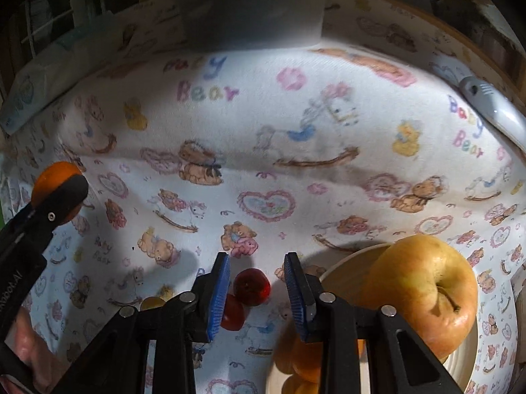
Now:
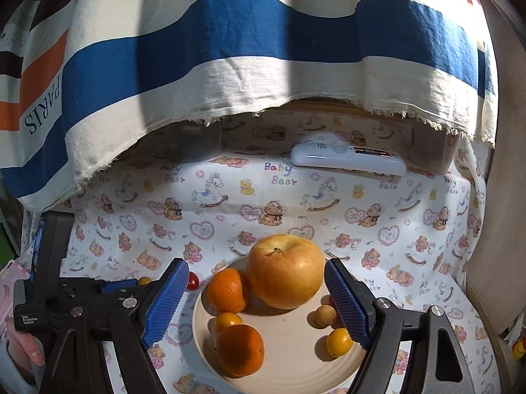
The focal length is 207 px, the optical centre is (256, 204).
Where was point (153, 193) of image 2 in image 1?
[148, 132]
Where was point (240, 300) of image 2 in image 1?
hidden
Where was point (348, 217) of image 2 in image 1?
[489, 212]
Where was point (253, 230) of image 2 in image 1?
[371, 216]
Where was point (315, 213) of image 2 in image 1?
[469, 203]
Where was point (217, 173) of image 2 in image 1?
[347, 85]
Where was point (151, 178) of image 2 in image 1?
[141, 97]
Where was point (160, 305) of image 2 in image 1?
on the gripper
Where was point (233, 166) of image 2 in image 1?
[388, 79]
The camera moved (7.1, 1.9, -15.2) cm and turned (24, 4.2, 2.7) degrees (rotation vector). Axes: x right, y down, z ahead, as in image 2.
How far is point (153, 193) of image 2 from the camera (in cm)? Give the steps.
Same point in image 1: (148, 132)
Lens distortion: too large to triangulate
Depth ≈ 24.6 cm
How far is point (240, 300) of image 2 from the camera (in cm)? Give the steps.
Same point in image 1: hidden, so can't triangulate
Depth ≈ 19.3 cm
